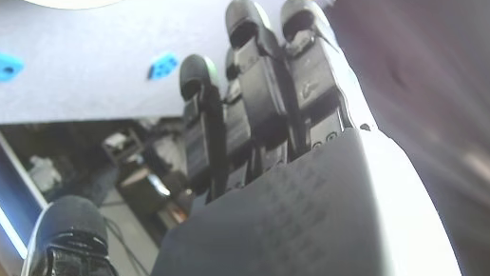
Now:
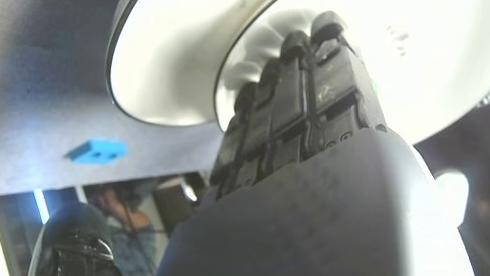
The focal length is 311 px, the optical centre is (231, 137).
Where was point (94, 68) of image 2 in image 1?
out of view
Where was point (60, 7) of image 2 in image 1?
out of view
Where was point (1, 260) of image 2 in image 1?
out of view
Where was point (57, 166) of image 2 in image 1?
out of view
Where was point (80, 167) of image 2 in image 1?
out of view
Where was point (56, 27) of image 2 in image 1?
out of view
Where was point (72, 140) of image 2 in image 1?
out of view
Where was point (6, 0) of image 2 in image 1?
out of view
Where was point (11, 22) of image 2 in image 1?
out of view
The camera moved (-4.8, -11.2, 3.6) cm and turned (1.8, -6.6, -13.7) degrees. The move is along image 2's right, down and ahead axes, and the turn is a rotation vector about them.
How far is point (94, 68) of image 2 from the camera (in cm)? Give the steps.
In image 1: out of view, so can't triangulate
Estimated depth ≈ 16.1 cm
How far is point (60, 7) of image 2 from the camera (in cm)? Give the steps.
In image 1: out of view, so can't triangulate
Estimated depth ≈ 11.8 cm
